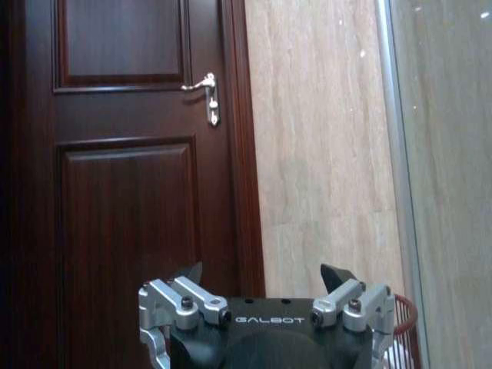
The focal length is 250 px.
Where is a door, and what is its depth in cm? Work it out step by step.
Location: (131, 176)
Edges: (12, 184), (254, 182)
Span in pixels = √((254 − 12)² + (184 − 182)²) = 242 px
True span ≈ 73.6 cm
Depth = focal length × true span / span in pixels = 250 × 73.6 / 242 = 76.0 cm
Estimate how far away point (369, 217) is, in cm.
84.3
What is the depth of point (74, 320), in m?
0.755
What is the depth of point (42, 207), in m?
0.764
